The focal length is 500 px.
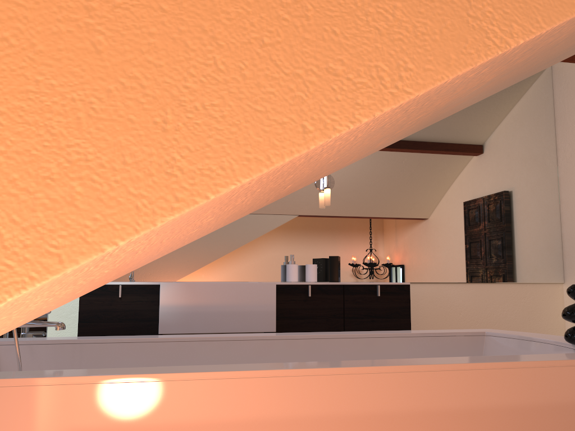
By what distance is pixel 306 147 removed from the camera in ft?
1.09

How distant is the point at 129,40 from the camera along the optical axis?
0.32m

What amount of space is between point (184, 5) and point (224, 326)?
2.44 metres

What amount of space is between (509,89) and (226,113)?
3.90m

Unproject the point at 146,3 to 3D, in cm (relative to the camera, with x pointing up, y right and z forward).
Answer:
(15, -9, 32)

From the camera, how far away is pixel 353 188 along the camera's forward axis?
11.0ft

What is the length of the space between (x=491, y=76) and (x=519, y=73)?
0.26 m

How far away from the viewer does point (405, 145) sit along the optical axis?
3.47 metres

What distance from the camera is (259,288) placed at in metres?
2.72

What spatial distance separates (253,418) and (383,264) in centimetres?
228

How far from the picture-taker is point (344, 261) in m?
3.28

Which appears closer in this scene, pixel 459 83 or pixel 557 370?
pixel 459 83

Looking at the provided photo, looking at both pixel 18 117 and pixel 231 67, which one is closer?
pixel 18 117

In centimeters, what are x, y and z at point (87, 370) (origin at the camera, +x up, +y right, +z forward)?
(-32, -48, 118)

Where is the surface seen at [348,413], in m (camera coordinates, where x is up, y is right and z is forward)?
(-0.44, 0.15, 1.23)

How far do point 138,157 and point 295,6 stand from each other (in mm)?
152

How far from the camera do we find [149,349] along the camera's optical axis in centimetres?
182

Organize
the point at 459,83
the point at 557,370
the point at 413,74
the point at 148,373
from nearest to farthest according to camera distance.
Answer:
the point at 413,74 → the point at 459,83 → the point at 148,373 → the point at 557,370

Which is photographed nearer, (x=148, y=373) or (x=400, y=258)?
(x=148, y=373)

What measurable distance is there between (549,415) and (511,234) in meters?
2.43

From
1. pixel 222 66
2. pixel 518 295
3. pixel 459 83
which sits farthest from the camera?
pixel 518 295

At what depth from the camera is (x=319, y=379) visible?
4.01 ft

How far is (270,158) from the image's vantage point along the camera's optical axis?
325 millimetres
